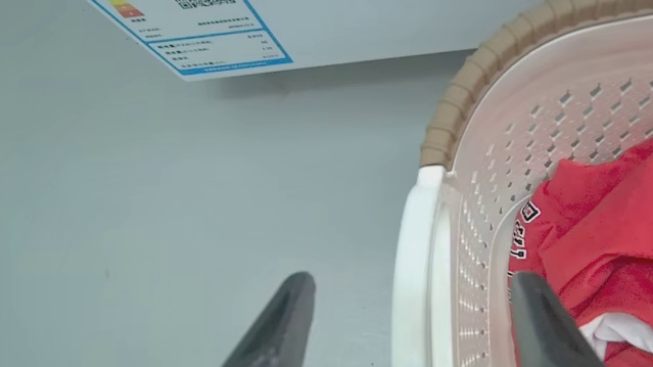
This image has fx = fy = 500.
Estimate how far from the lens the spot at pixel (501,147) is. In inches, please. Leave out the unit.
7.9
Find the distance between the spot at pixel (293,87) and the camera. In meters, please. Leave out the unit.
0.360
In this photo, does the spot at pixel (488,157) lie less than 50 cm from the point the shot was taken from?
yes
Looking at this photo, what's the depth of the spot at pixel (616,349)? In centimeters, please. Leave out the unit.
18.8
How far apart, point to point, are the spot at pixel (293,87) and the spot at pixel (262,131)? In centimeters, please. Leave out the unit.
3.7
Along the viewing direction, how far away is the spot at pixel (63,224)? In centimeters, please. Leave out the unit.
36.3
